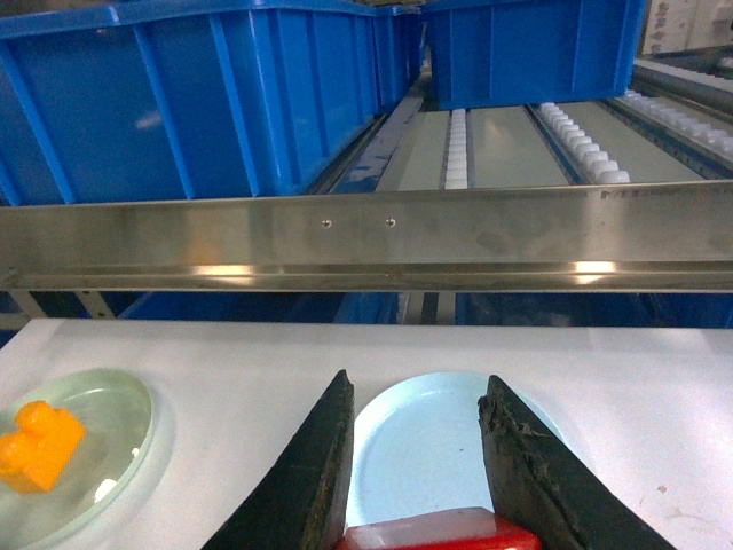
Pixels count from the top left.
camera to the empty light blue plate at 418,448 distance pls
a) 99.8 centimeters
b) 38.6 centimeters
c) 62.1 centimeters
b

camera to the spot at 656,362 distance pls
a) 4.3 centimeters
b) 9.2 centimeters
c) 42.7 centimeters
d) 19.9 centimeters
c

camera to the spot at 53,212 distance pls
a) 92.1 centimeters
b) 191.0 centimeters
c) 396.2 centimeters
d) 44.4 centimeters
d

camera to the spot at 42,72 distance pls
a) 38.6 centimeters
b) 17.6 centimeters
a

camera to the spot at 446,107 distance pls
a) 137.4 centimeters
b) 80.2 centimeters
b

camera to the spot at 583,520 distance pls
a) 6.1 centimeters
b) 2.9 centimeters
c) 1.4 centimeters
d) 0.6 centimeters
a

